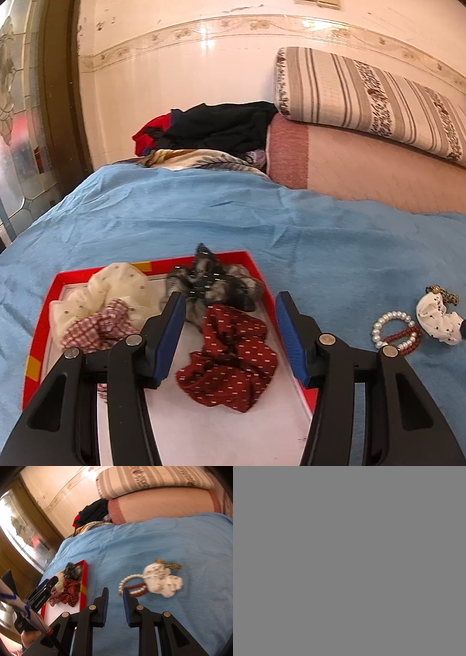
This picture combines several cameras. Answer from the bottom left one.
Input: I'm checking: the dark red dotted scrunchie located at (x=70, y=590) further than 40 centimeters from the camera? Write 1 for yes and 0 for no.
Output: 0
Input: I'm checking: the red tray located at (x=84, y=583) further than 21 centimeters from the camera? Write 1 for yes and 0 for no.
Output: 1
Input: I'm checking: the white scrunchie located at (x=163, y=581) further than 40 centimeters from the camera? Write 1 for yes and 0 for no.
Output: 0
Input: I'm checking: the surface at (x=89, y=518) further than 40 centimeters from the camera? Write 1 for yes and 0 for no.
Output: 1
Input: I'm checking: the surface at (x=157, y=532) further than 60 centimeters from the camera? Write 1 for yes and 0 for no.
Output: 0
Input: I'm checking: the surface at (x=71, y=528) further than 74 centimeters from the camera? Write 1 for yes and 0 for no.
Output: 1
